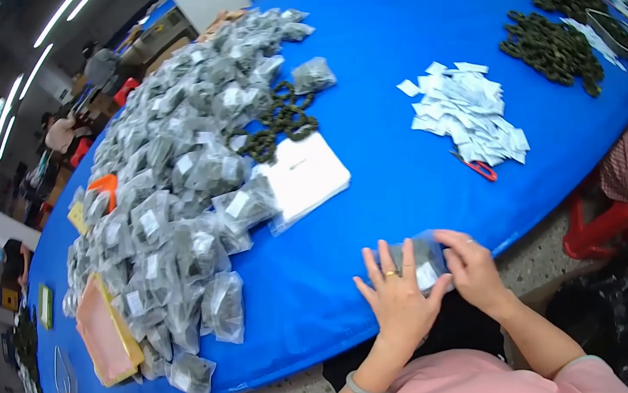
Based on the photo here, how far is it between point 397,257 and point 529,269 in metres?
0.98

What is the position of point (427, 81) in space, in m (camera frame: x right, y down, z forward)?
(0.249, -0.267, 0.523)

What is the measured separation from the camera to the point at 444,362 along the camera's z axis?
32.9cm

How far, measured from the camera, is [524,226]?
13.56 inches

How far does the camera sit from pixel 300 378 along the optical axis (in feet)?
3.45

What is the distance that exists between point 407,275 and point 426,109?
1.099ft

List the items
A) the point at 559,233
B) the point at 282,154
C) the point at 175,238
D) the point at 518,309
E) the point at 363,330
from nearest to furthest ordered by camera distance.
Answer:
the point at 518,309
the point at 363,330
the point at 175,238
the point at 282,154
the point at 559,233

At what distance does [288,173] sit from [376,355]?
379mm

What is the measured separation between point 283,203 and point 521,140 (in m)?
0.49

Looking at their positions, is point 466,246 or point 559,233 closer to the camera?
point 466,246

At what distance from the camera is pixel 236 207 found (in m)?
0.48

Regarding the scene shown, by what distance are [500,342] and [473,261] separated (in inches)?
13.51

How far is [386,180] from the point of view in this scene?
46.2 centimetres

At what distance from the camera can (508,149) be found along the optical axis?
392mm

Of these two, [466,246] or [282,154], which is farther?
[282,154]

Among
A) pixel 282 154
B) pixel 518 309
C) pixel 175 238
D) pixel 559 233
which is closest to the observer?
pixel 518 309

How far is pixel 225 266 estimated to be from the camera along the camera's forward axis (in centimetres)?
47.4

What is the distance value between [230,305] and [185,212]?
0.771 feet

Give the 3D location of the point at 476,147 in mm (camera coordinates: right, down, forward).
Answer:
(291, -94, 413)

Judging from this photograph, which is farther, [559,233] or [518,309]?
[559,233]

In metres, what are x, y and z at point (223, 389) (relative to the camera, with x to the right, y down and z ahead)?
(-0.195, 0.376, 0.404)

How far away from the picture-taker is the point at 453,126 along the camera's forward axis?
448mm

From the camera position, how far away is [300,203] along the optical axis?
502 millimetres
